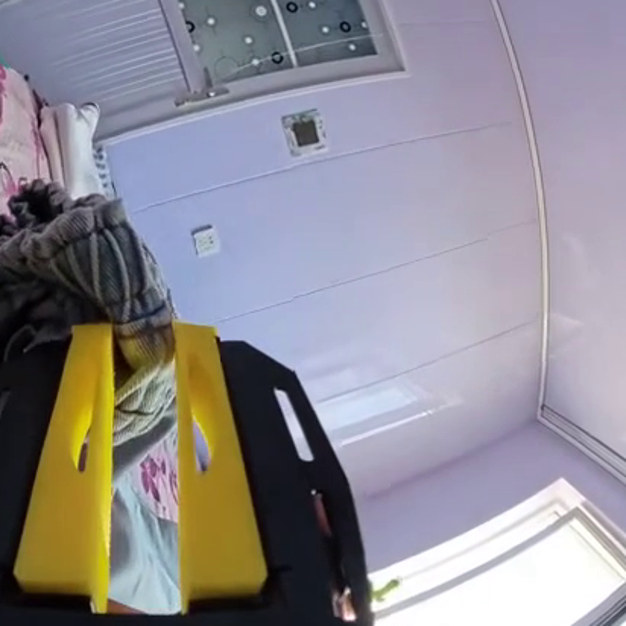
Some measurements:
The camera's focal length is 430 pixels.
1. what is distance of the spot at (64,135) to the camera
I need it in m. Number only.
0.72
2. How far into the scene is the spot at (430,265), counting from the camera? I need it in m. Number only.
2.92
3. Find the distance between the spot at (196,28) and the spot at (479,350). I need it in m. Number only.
2.88
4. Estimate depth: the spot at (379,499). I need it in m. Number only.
3.27
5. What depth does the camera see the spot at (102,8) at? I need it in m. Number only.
1.81
